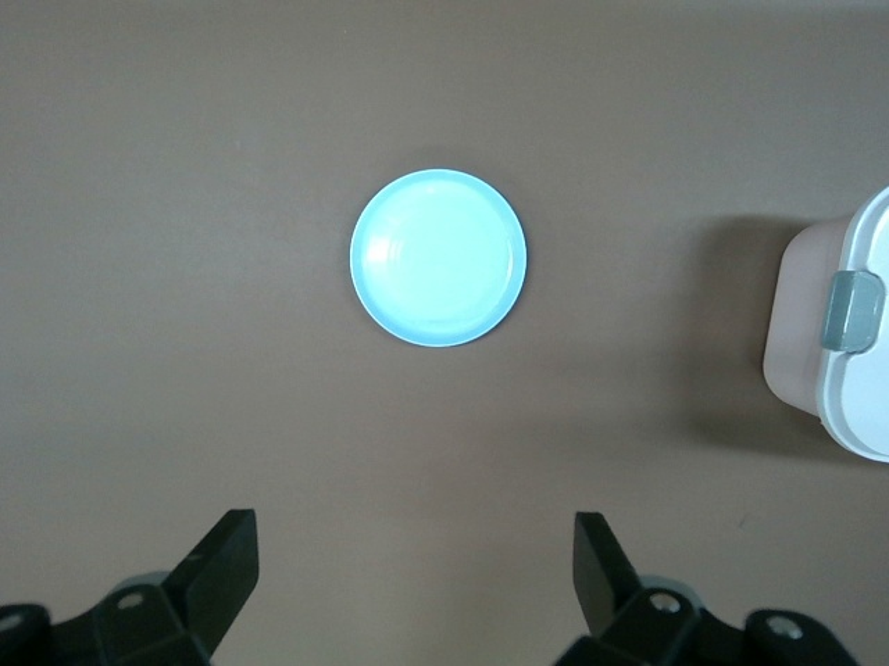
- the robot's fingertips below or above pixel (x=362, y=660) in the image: Above.
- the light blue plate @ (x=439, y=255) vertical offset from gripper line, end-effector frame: 11 cm up.
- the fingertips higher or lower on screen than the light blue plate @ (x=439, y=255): Lower.
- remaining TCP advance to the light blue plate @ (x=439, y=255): 43 cm.
